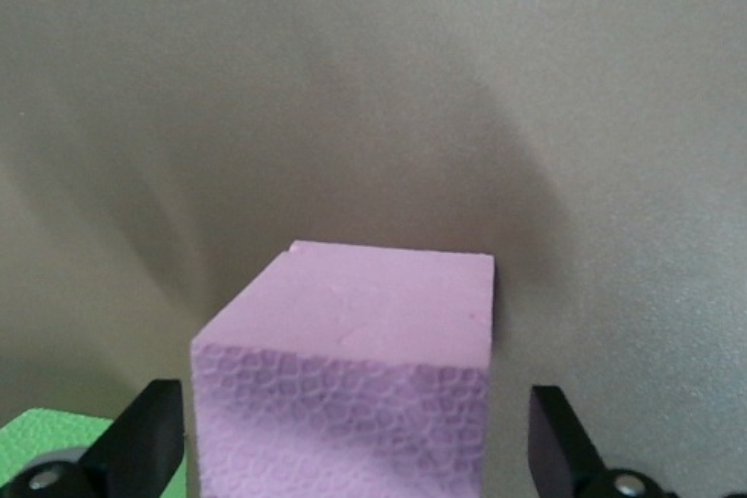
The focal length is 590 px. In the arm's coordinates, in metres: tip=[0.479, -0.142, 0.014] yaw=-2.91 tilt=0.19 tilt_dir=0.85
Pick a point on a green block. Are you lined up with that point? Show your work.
Green block: at (43, 430)
Going straight down, the gripper lands at: (357, 415)
Gap right in the image ≈ -0.113 m
Gap up in the image ≈ -0.024 m
Image right, in the arm's axes = (cos(yaw), sin(yaw)) = (cos(-2.91), sin(-2.91)) = (-0.973, -0.230)
Image up, in the arm's axes = (-sin(yaw), cos(yaw)) = (0.230, -0.973)
Move = gap right × image right + gap up × image up = -0.113 × (-0.973, -0.230) + (-0.024) × (0.230, -0.973) = (0.104, 0.049) m
Goal = tip + move = (0.479, -0.142) + (0.104, 0.049) = (0.583, -0.093) m
Length of the move = √(0.104² + 0.049²) = 0.115 m
Lined up (within 0.02 m)? 0.115 ≥ 0.02, so no
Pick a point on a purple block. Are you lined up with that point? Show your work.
Purple block: at (340, 372)
Going straight down, the gripper lands at: (357, 415)
Gap right in the image ≈ 0.008 m (measured parallel to the ground, though from here the point appears left of the landing spot)
Gap up in the image ≈ 0.036 m
Image right, in the arm's axes = (cos(yaw), sin(yaw)) = (cos(-2.91), sin(-2.91)) = (-0.973, -0.230)
Image up, in the arm's axes = (-sin(yaw), cos(yaw)) = (0.230, -0.973)
Move = gap right × image right + gap up × image up = 0.008 × (-0.973, -0.230) + 0.036 × (0.230, -0.973) = (0.000, -0.037) m
Goal = tip + move = (0.479, -0.142) + (0.000, -0.037) = (0.479, -0.179) m
Length of the move = √(0.000² + (-0.037)²) = 0.037 m
Lined up (within 0.02 m)? 0.037 ≥ 0.02, so no
